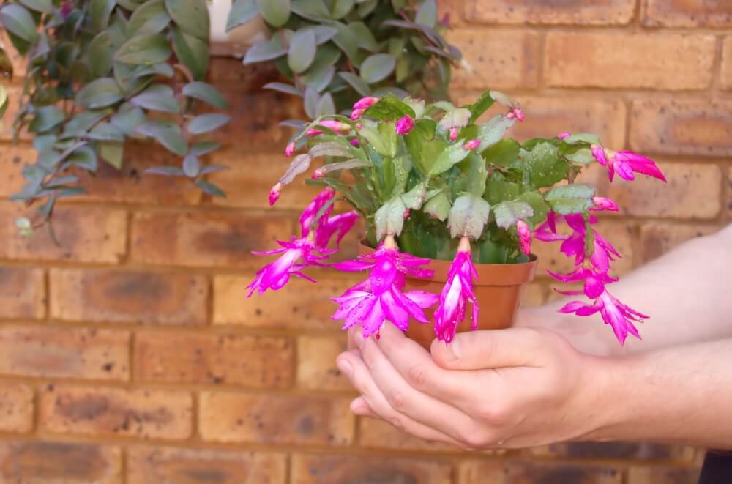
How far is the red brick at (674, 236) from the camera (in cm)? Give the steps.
Opposite edges: (641, 261), (719, 226)
Actual size ≈ 13.1 cm
Apparent size = √((719 - 641)² + (261 - 226)²) = 85 px
Focal length ≈ 640 px
Distance = focal length · actual size / apparent size = 640 · 13.1 / 85 = 98.6 cm
